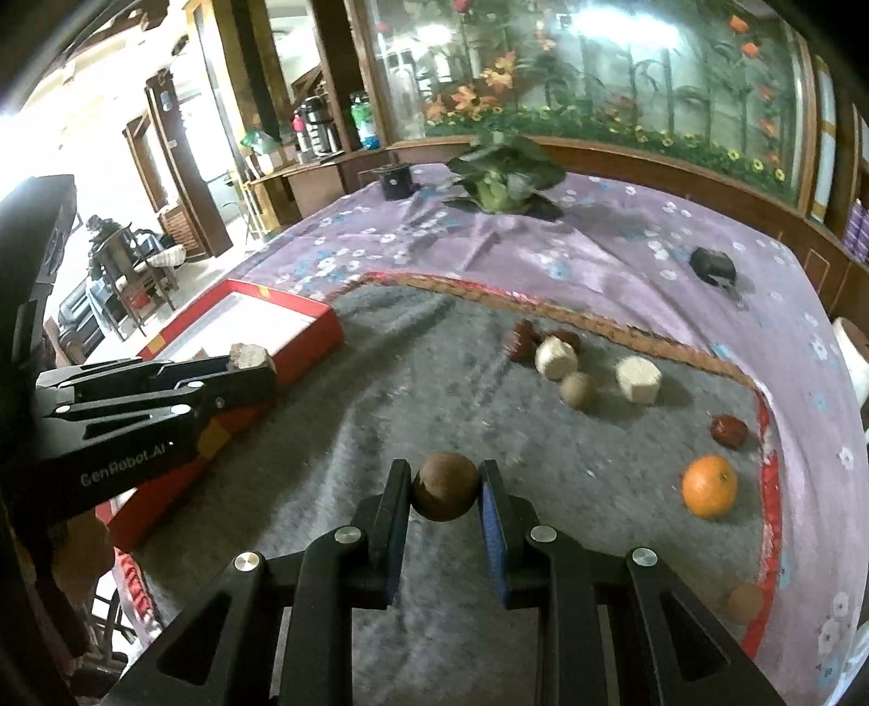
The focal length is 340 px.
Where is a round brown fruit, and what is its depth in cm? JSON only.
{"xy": [444, 486], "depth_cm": 10.6}
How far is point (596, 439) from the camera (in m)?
0.175
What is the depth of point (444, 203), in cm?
46.4
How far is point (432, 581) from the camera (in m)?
0.140
